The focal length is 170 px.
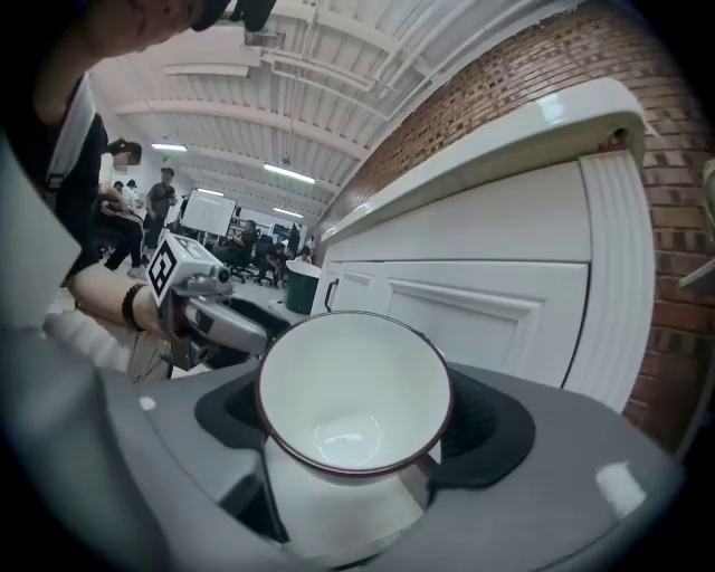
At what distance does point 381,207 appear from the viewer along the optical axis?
1.032ft

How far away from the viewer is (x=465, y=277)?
163 mm

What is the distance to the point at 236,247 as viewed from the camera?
2838 millimetres

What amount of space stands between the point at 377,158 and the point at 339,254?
2100 mm

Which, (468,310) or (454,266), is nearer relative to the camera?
(468,310)

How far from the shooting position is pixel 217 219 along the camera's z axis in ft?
10.041

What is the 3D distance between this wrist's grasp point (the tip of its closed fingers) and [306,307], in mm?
2216

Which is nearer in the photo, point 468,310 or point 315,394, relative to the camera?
point 315,394

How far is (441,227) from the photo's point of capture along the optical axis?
211mm

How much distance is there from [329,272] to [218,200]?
427.2 cm

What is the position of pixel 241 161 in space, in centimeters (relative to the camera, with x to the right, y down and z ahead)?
(-274.9, -283.9, 297.4)

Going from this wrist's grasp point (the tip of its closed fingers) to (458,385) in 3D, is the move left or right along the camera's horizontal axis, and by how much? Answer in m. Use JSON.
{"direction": "right", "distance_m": 0.053}

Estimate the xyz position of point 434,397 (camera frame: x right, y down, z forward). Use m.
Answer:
(0.033, 0.051, 0.062)

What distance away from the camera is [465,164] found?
5.70 inches

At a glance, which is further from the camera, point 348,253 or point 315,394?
point 348,253

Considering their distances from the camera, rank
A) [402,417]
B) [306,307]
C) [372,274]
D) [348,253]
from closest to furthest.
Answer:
1. [402,417]
2. [372,274]
3. [348,253]
4. [306,307]

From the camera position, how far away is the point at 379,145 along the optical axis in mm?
2043

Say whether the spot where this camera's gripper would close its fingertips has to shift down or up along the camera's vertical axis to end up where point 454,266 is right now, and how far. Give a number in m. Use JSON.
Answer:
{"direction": "up", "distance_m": 0.071}

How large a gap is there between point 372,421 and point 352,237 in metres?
0.551

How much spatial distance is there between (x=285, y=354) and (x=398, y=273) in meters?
0.235

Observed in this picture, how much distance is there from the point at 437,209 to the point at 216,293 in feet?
1.066

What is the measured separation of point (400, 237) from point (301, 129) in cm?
318.9

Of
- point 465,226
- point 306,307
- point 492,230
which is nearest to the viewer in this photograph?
point 492,230

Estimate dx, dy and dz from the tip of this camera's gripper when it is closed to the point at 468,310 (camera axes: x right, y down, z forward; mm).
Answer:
(120, -24, 48)

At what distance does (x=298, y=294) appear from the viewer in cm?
215.9

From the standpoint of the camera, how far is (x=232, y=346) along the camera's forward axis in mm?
135

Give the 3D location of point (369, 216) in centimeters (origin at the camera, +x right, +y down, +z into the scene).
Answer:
(2.4, -15.4, 37.7)
